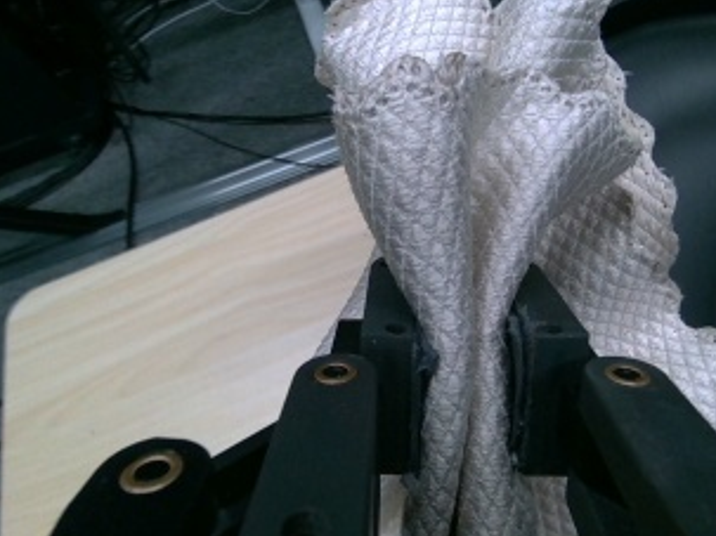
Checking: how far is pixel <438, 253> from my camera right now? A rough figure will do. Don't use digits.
Eight centimetres.
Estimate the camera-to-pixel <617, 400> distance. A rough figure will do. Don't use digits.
Six centimetres.
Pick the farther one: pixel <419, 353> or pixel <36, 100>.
Pixel <36, 100>.
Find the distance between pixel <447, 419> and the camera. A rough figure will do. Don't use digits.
Eight centimetres.
